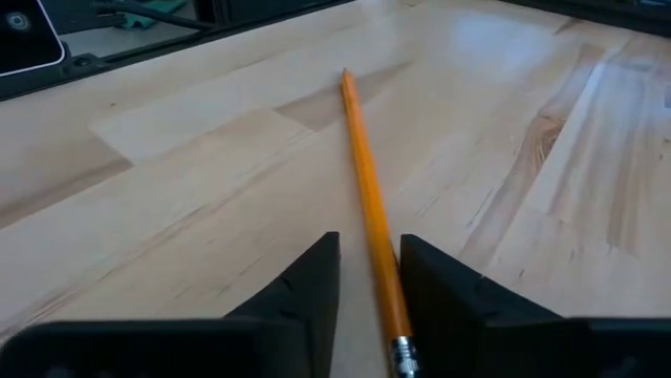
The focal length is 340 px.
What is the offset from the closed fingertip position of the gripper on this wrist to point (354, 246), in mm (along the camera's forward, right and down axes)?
(8, -6, 1)

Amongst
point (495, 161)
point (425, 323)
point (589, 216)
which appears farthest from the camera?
point (495, 161)

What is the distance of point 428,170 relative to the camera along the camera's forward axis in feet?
0.494

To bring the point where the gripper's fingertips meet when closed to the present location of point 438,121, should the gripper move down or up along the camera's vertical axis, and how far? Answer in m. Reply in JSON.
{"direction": "up", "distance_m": 0.055}

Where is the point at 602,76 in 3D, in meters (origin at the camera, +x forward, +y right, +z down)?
(0.240, 0.184, -0.080)

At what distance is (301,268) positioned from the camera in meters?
0.079

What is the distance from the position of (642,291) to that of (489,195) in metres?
0.057

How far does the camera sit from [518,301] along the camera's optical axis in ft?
0.208

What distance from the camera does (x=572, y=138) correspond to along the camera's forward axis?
18.0 cm

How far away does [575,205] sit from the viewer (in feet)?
0.464

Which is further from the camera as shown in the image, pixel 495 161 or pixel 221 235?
pixel 495 161

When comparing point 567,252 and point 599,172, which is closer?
point 567,252

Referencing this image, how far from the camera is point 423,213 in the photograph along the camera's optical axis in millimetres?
130

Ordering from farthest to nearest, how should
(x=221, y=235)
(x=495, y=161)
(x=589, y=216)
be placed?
(x=495, y=161)
(x=589, y=216)
(x=221, y=235)

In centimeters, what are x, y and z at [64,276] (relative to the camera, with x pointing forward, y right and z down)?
(10.3, -8.5, 2.7)

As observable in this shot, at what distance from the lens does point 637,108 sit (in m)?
0.206

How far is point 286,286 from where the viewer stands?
0.070m

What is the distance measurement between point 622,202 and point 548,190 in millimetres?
30

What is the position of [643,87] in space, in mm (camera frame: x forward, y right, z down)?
(229, 204, -69)

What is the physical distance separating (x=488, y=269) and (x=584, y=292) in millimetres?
33

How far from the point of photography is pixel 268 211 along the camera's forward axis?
12.5cm

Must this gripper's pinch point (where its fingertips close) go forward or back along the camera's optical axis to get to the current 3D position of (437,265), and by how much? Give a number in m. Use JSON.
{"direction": "back", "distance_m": 0.028}

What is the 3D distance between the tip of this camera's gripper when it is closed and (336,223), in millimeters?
21

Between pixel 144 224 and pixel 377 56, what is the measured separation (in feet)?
0.648

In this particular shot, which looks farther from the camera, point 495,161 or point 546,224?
point 495,161

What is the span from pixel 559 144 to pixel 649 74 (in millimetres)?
145

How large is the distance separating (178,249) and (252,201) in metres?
0.030
